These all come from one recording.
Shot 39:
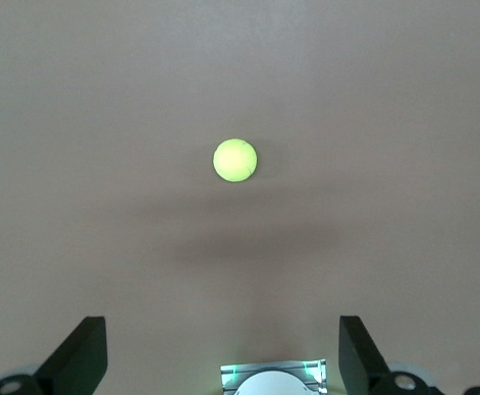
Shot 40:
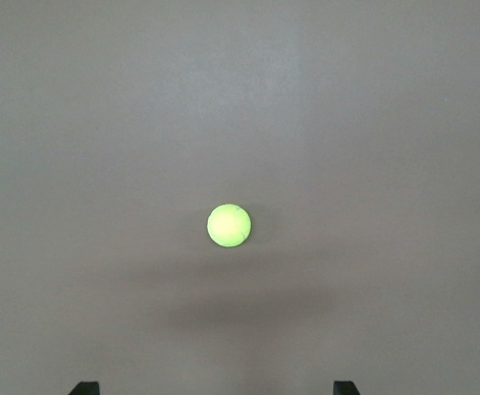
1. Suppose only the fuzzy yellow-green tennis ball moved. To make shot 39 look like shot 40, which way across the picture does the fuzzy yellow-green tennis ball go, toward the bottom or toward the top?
toward the bottom
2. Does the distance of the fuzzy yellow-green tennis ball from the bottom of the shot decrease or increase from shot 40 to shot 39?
increase
